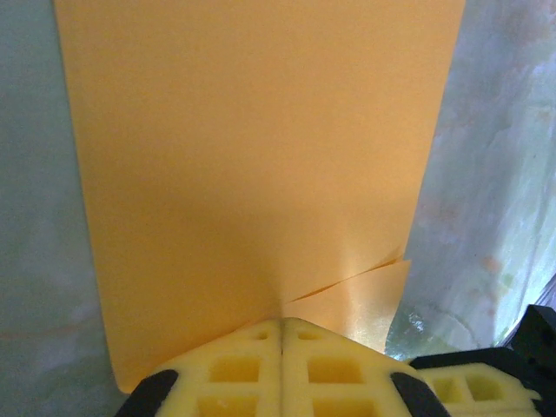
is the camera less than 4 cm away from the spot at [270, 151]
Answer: no
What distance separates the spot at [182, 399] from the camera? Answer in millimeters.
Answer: around 56 mm
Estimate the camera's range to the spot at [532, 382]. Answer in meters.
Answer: around 0.115 m
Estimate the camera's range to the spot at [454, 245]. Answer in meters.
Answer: around 0.169 m
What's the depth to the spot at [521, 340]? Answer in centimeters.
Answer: around 14.7 cm
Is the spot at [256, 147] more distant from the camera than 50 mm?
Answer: yes
